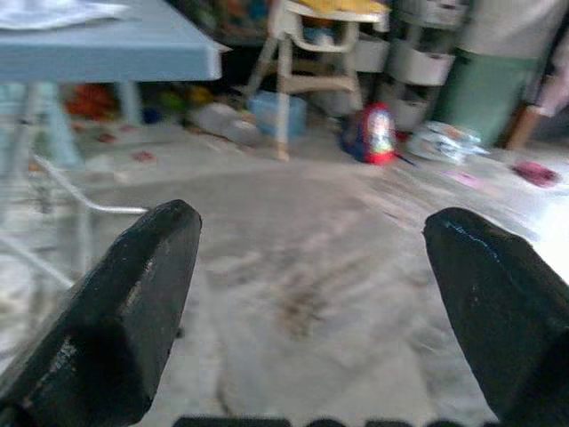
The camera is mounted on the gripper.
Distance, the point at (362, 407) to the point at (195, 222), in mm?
Approximately 863 mm
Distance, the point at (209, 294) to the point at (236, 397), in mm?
Approximately 298 mm
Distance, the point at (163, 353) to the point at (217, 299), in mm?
Approximately 976 mm
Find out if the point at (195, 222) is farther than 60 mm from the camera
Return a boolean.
True
